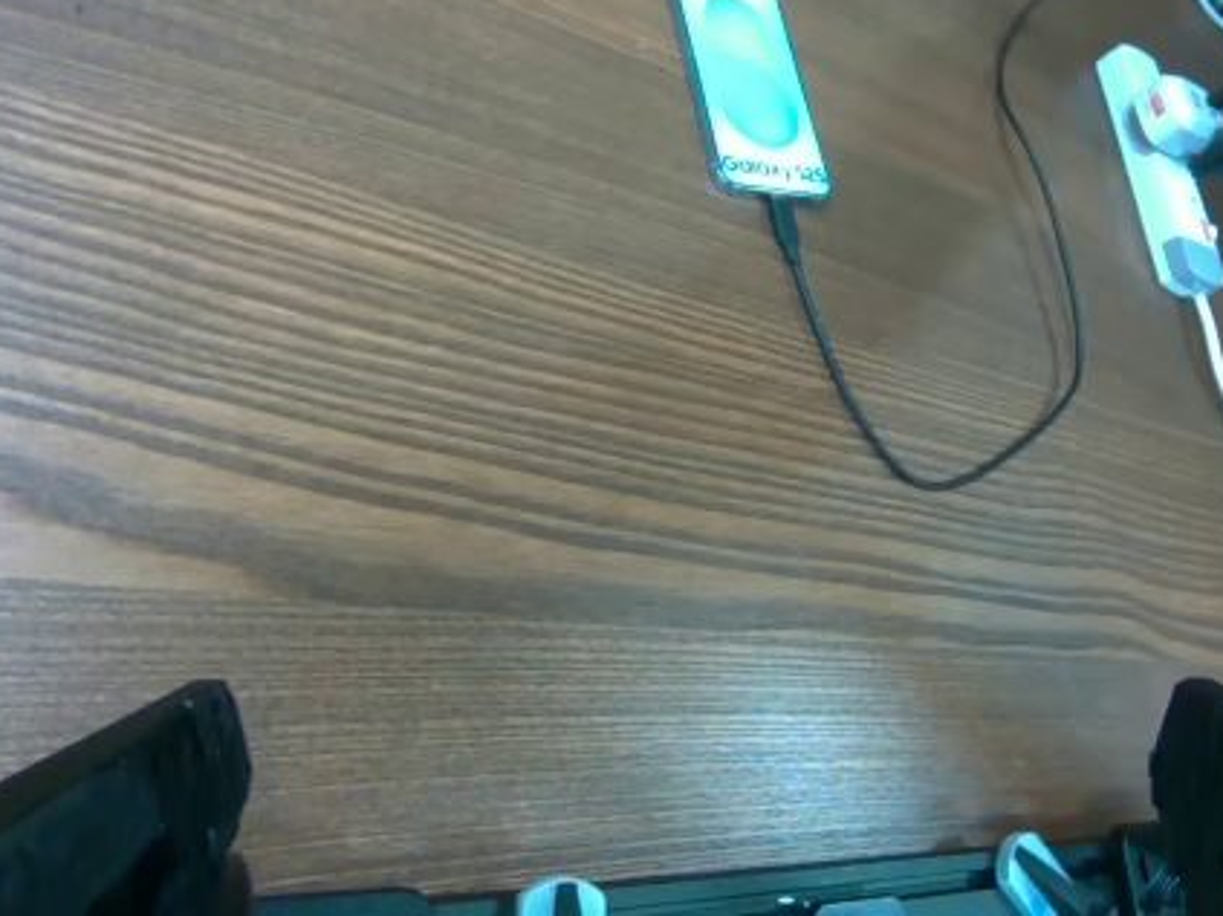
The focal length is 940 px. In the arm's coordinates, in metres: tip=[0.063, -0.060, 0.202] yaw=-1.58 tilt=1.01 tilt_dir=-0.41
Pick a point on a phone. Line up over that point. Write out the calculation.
Phone: at (735, 33)
Where the gripper would land: (291, 787)
Offset right in the image ≈ 0.149 m
Offset up in the image ≈ 0.364 m
Image right, in the arm's axes = (cos(yaw), sin(yaw)) = (cos(-1.58), sin(-1.58)) = (-0.009, -1.000)
Image up, in the arm's axes = (-sin(yaw), cos(yaw)) = (1.000, -0.009)
Move = offset right × image right + offset up × image up = 0.149 × (-0.009, -1.000) + 0.364 × (1.000, -0.009) = (0.363, -0.152) m
Target = tip + move = (0.063, -0.060) + (0.363, -0.152) = (0.426, -0.212) m
Length of the move = √(0.363² + (-0.152)²) = 0.394 m
Lined up before moving (within 0.02 m)? 0.394 ≥ 0.02, so no
